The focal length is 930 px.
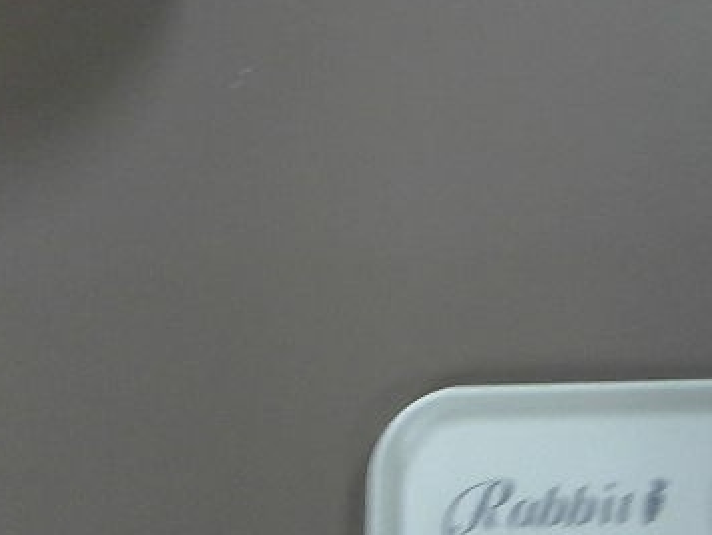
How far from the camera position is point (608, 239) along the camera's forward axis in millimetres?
384

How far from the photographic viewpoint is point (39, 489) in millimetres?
376

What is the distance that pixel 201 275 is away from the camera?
0.39 meters

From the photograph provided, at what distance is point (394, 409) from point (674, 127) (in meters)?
0.17

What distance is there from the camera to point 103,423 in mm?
380

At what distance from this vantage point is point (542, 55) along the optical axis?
0.40m

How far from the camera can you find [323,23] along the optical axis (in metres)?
0.41

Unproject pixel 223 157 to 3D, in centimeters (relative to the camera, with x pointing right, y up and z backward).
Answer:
(-5.6, 4.7, -40.0)

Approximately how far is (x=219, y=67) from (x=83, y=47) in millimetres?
61

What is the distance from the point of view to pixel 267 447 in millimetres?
374

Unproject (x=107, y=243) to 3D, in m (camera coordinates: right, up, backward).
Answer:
(-0.103, 0.010, -0.395)

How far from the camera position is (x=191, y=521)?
1.214ft

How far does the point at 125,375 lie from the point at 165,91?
12.2 centimetres

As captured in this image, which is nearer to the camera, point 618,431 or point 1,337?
point 618,431

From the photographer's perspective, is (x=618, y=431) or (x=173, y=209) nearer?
(x=618, y=431)

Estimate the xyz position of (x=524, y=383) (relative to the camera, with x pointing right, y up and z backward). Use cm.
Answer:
(6.8, -4.7, -37.3)

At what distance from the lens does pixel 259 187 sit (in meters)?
0.40

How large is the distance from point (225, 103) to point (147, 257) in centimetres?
7.4

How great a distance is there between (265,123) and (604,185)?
5.80 inches

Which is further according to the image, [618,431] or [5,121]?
[5,121]

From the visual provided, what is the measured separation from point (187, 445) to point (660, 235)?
21.1 centimetres
